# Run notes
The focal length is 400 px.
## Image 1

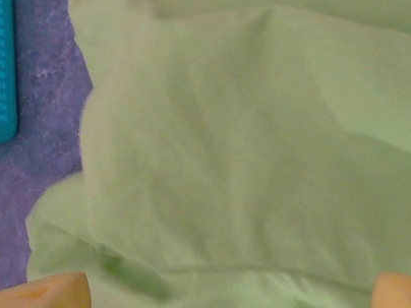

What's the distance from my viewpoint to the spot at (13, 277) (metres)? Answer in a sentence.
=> From the lens, the spot at (13, 277) is about 0.425 m away.
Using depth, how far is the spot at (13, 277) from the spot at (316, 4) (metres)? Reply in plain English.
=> Straight-line distance, the spot at (13, 277) to the spot at (316, 4): 0.397 m.
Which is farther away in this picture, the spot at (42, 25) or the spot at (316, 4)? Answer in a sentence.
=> Ranking the spot at (42, 25) and the spot at (316, 4) by depth, the farther comes out as the spot at (42, 25).
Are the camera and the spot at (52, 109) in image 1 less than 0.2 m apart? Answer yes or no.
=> No.
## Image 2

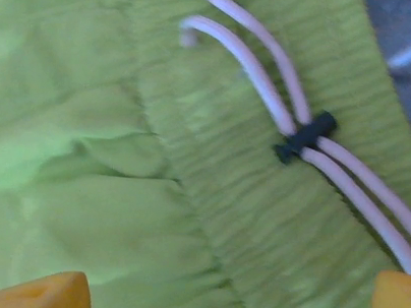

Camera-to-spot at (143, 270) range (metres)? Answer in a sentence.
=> Relative to the camera, the spot at (143, 270) sits at a depth of 0.140 m.
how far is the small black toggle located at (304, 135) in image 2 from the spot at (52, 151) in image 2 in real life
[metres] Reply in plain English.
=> Straight-line distance, the spot at (52, 151) in image 2 to the small black toggle located at (304, 135) in image 2: 0.101 m.
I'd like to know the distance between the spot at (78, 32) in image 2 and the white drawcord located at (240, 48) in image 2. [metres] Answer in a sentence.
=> A straight line from the spot at (78, 32) in image 2 to the white drawcord located at (240, 48) in image 2 would be 0.083 m long.
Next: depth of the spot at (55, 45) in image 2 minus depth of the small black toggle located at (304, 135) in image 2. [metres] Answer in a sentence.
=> From the viewpoint, the spot at (55, 45) in image 2 is farther than the small black toggle located at (304, 135) in image 2 by approximately 0.047 m.
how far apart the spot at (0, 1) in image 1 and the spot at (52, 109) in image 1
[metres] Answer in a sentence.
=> The direct distance between the spot at (0, 1) in image 1 and the spot at (52, 109) in image 1 works out to 0.125 m.
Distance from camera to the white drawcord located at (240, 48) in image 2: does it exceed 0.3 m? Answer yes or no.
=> No.
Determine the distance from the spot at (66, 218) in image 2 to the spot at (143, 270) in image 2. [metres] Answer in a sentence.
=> As the crow flies, the spot at (66, 218) in image 2 to the spot at (143, 270) in image 2 is 0.039 m.
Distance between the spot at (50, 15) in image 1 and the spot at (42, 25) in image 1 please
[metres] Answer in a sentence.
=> distance from the spot at (50, 15) in image 1 to the spot at (42, 25) in image 1 is roughly 0.016 m
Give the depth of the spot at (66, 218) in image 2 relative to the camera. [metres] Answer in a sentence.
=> From the look of it, the spot at (66, 218) in image 2 is 0.156 m from the camera.
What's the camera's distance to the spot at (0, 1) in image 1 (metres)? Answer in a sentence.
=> The camera is separated from the spot at (0, 1) in image 1 by 0.392 m.
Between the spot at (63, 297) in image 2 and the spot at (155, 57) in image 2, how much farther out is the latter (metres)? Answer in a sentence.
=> The spot at (155, 57) in image 2 is more remote from the camera than the spot at (63, 297) in image 2 by 0.081 m.
